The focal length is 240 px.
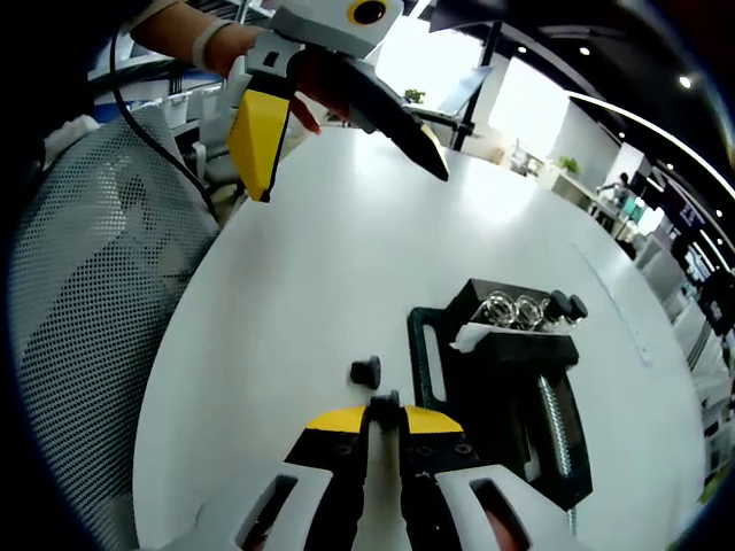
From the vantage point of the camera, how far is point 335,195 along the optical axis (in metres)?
0.271

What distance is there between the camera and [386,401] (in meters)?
0.120

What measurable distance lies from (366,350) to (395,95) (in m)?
0.187

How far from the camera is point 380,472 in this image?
9.8 centimetres

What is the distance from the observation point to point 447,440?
7.3 cm

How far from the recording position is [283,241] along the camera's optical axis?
0.199 meters

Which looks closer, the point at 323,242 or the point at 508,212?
the point at 323,242

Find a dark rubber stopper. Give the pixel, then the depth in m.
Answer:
[385, 404], 0.118 m

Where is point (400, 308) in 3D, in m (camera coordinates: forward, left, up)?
(0.175, -0.016, -0.012)

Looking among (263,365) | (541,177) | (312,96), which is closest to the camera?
(263,365)

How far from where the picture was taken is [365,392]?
128mm

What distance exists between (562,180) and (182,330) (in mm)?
4208

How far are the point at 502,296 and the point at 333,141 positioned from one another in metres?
0.489

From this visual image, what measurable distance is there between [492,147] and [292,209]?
4.825 meters

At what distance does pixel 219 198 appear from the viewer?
1398mm

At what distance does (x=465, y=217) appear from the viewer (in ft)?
0.994

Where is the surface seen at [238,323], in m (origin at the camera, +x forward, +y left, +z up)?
(0.138, 0.091, -0.021)

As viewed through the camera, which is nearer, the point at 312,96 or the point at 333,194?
the point at 312,96
